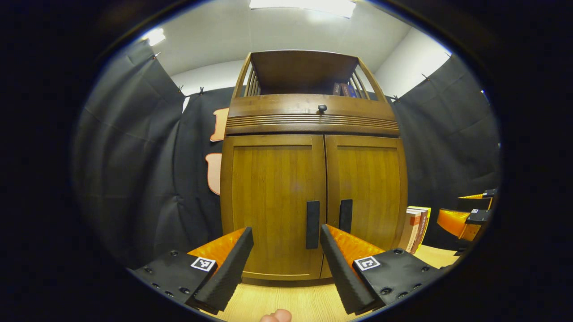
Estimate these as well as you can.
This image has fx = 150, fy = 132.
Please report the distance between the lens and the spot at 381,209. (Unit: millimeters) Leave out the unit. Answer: 322
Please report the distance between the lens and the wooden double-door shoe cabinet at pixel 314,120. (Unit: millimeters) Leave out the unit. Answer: 370
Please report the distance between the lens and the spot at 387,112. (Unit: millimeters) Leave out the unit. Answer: 363
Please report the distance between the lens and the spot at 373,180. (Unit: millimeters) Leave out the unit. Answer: 340
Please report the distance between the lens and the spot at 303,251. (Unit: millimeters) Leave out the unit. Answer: 319
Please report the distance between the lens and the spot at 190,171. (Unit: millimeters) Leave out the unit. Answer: 846
